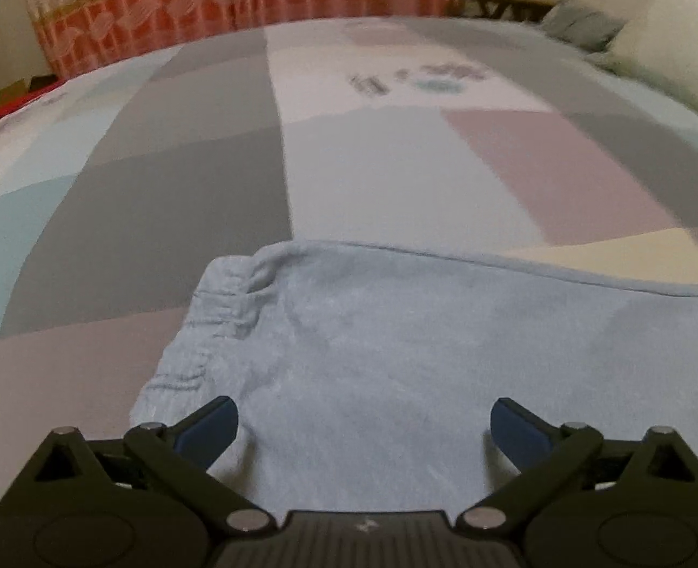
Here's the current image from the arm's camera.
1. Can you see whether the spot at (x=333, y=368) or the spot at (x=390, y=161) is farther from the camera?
It's the spot at (x=390, y=161).
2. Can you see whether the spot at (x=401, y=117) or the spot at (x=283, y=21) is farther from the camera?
It's the spot at (x=283, y=21).
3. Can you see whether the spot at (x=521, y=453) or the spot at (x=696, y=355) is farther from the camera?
It's the spot at (x=696, y=355).
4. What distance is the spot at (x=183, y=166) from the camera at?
Close to 0.352 m.
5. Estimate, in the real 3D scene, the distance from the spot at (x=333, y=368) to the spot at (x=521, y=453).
My estimate is 0.111 m.
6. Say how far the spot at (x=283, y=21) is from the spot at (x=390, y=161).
About 1.744 m.
